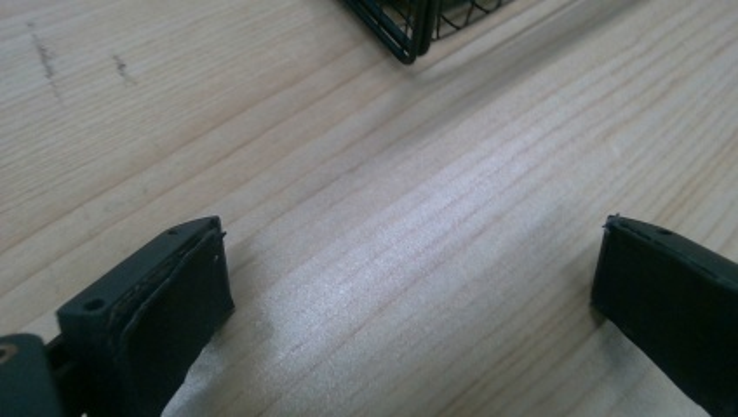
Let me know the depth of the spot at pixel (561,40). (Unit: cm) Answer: Roughly 13 centimeters.
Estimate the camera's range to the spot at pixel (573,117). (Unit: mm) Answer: Roughly 117 millimeters.
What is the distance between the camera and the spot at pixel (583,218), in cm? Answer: Roughly 10 centimeters.
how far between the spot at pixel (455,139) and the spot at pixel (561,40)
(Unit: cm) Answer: Roughly 6 centimeters.
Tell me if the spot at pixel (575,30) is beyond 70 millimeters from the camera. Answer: Yes.
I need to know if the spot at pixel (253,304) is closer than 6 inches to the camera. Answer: Yes.
